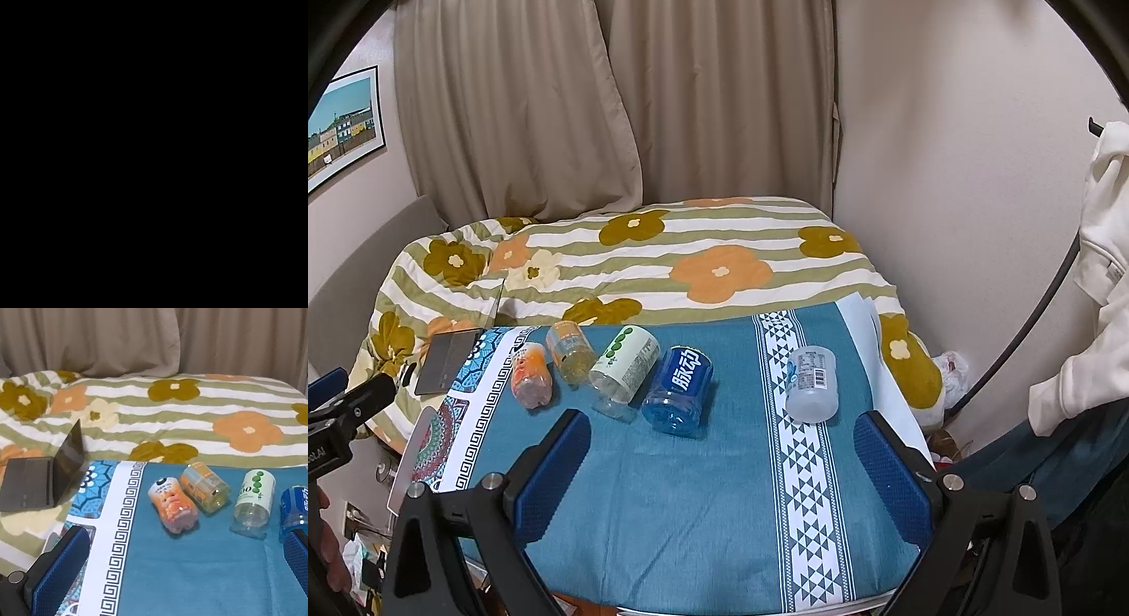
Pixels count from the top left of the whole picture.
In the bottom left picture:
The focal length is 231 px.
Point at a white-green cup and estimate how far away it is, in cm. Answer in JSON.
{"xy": [253, 501], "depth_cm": 35.0}
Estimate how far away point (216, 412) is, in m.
1.004
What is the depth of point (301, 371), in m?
1.351
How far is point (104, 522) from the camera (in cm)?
38.4
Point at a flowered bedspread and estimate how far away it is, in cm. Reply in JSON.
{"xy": [189, 413], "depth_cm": 99.6}
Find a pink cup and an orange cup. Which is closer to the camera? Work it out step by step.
Pink cup: pixel (172, 508), depth ≈ 34.7 cm
Orange cup: pixel (206, 487), depth ≈ 38.4 cm
Depths: 34.7 < 38.4
Answer: pink cup
